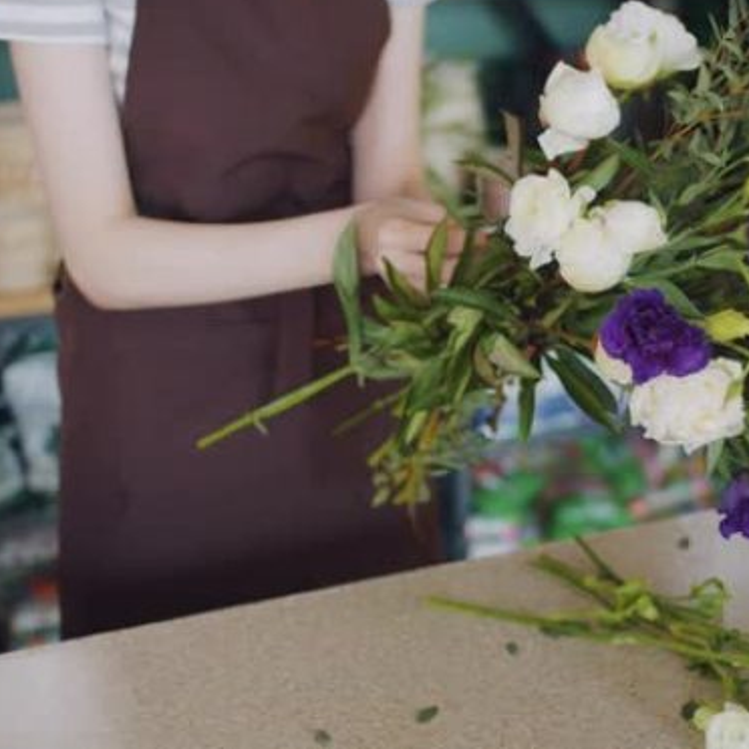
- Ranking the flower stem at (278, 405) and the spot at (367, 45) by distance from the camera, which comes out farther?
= spot at (367, 45)
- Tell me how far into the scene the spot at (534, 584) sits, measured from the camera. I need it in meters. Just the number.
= 2.34
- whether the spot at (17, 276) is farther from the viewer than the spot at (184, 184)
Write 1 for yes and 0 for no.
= 1
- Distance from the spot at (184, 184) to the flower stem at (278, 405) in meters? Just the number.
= 0.47
